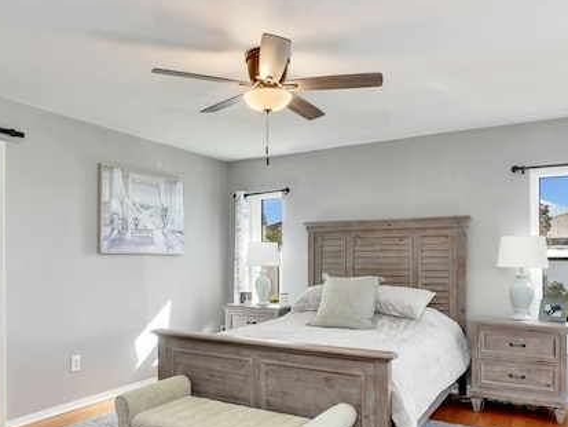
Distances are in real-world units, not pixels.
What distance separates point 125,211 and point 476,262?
328 centimetres

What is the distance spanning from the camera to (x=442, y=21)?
100 inches

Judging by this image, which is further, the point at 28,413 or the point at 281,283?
the point at 281,283

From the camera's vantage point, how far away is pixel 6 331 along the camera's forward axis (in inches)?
137

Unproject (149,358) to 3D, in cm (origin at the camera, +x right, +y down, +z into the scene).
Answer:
(-135, 146, 469)

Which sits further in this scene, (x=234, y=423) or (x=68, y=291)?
(x=68, y=291)

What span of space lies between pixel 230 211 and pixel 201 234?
59cm

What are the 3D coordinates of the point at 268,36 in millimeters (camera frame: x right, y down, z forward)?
(-70, -788, 2255)

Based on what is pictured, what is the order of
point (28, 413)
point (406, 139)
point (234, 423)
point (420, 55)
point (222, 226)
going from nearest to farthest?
point (234, 423)
point (420, 55)
point (28, 413)
point (406, 139)
point (222, 226)

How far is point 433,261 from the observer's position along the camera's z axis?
4.52 meters

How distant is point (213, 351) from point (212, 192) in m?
2.98

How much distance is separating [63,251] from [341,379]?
2.63 m

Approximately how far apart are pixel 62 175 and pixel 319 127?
7.42 ft

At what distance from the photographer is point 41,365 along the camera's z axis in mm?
3696

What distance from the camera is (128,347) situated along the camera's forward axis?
14.7ft

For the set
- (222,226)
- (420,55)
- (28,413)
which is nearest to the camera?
(420,55)

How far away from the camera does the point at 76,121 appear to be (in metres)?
4.18

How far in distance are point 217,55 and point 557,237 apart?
129 inches

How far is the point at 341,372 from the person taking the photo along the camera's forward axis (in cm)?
256

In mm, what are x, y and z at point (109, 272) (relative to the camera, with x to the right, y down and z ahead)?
(-1602, 540, 4344)

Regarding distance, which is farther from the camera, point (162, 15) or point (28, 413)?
point (28, 413)

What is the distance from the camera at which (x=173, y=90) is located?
3490 millimetres

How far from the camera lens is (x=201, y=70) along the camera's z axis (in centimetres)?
310
